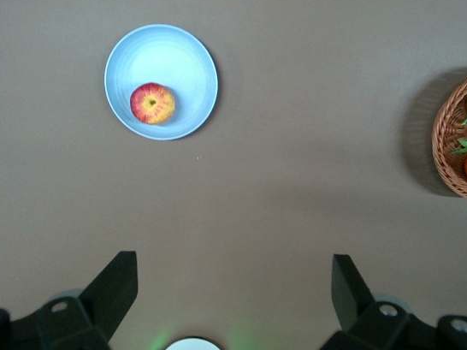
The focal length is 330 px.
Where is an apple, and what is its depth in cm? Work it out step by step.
Pixel: (151, 101)
Edge pixels: (130, 103), (174, 103)
Size in pixels = 174 - 130 = 44 px
Actual size ~ 7.2 cm
Distance from the camera = focal length * actual size / size in pixels = 330 * 7.2 / 44 = 54.0 cm
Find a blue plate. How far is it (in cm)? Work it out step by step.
Pixel: (164, 55)
Edge pixels: (161, 25), (161, 139)
Size in pixels = 139 - 25 = 114 px
Actual size ~ 20.0 cm
Distance from the camera = focal length * actual size / size in pixels = 330 * 20.0 / 114 = 57.9 cm
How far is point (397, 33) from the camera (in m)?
0.597
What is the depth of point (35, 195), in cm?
63.7
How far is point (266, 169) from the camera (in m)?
0.637
